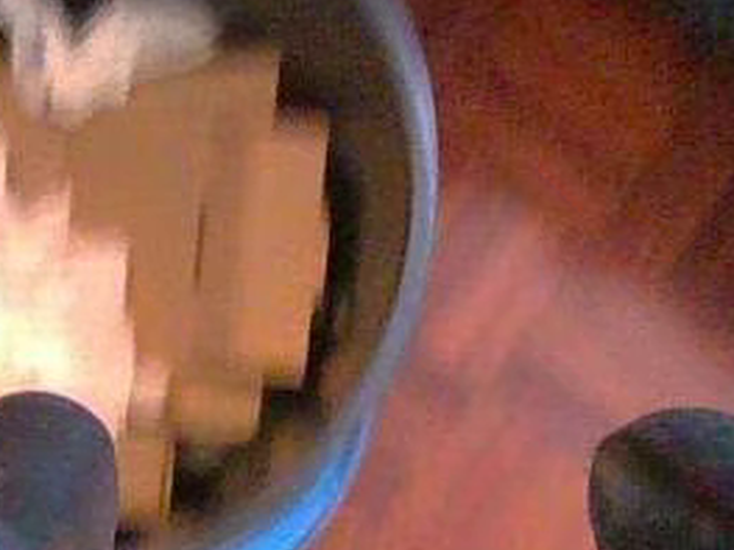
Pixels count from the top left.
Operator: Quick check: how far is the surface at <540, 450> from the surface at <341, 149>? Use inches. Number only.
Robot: 11.4
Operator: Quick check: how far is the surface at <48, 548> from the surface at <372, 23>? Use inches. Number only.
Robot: 13.8
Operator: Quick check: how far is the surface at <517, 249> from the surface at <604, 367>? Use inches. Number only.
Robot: 3.5
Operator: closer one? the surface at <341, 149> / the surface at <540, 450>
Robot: surface at <341, 149>
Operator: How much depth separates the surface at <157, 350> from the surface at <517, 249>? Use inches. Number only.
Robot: 8.5
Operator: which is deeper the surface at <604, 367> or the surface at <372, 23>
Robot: surface at <604, 367>
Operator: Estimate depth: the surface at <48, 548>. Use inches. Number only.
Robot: 2.8
